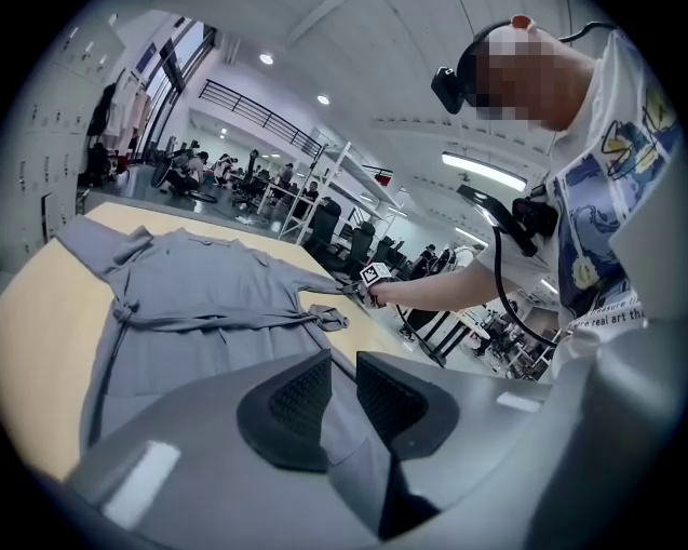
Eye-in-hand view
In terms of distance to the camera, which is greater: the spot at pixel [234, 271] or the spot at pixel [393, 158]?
The spot at pixel [393, 158].
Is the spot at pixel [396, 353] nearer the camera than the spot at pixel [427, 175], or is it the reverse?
The spot at pixel [396, 353].
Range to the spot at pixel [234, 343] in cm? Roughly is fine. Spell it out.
Twenty-four centimetres.
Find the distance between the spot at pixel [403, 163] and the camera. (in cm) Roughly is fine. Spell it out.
Three hundred thirty centimetres.
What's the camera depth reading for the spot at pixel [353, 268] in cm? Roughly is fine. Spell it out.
Two hundred twenty-seven centimetres.
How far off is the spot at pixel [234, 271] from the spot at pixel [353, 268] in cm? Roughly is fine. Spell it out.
One hundred ninety-two centimetres.
